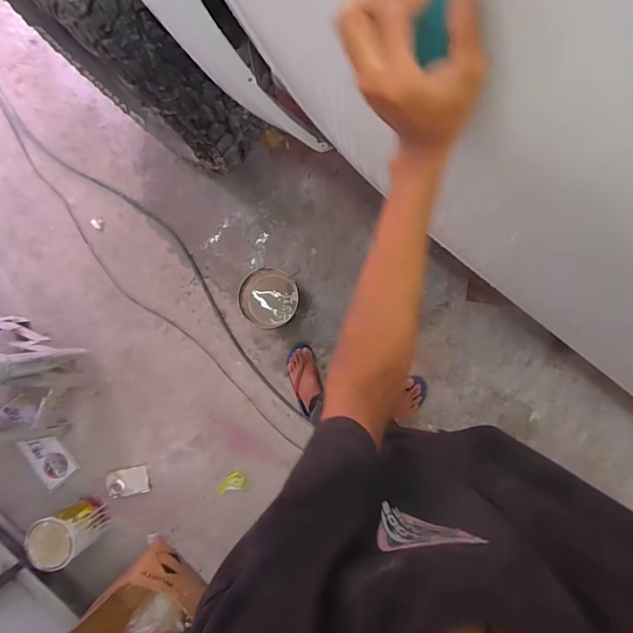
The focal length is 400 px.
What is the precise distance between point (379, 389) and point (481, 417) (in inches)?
47.92

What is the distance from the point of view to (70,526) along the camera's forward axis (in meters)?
1.39

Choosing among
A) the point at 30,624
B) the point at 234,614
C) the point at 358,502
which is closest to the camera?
the point at 234,614

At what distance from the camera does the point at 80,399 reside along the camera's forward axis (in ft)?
5.08

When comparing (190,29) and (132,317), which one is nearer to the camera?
(190,29)

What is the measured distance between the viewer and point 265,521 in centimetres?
28.7

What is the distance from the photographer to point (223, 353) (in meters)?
1.58

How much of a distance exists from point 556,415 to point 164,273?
1.56 meters

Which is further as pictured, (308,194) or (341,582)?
(308,194)

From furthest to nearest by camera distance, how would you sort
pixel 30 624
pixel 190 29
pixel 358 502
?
pixel 30 624 > pixel 190 29 > pixel 358 502

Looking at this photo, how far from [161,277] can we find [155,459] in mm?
718

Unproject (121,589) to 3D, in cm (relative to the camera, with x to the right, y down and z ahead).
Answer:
(-65.3, 91.4, 135.7)

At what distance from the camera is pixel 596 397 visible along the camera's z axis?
1.43m

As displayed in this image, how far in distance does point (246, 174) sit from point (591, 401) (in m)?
1.52

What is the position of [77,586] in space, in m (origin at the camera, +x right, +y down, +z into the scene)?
(-0.882, 0.997, 1.494)

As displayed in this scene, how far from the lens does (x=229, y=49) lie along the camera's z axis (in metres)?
0.65

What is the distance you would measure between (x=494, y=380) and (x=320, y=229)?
0.86 m

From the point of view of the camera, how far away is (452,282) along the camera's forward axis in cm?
149.7

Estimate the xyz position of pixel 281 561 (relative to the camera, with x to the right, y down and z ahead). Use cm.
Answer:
(-2.2, 15.4, 25.4)

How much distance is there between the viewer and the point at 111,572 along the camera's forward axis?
1.56m

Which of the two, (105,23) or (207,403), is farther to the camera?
(207,403)

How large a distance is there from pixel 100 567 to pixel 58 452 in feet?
1.54

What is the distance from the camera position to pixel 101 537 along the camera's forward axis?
1539mm
